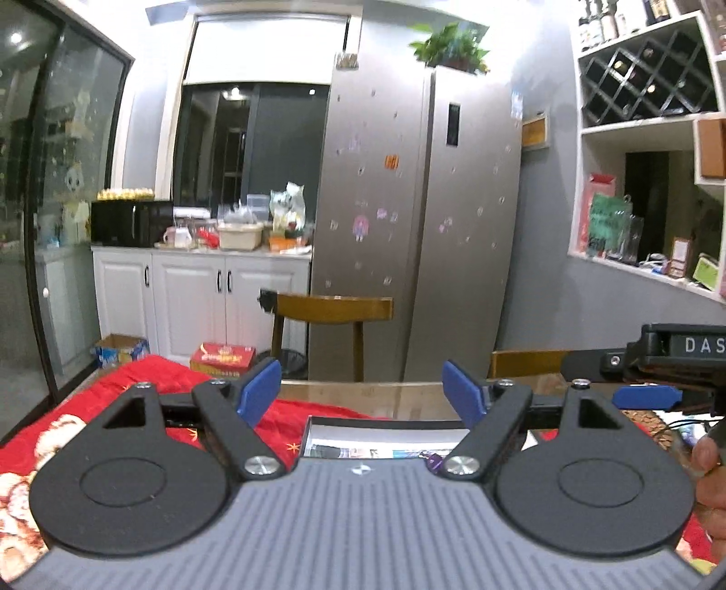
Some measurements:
how far apart the spot at pixel 446,238 and the spot at pixel 621,171
Give it in meters. Roughly is fine. Tell me briefly.
Answer:
About 0.9 m.
At which pixel can you see a silver fridge, and how far away, in meters?
Answer:
422,227, 1.4 m
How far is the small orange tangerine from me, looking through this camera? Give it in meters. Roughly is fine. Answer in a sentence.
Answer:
No small orange tangerine in view, so I can't say.
The spot at pixel 471,297 vs the spot at pixel 596,96, which is nearer the lens? Tell me briefly.
Answer:
Closer: the spot at pixel 596,96
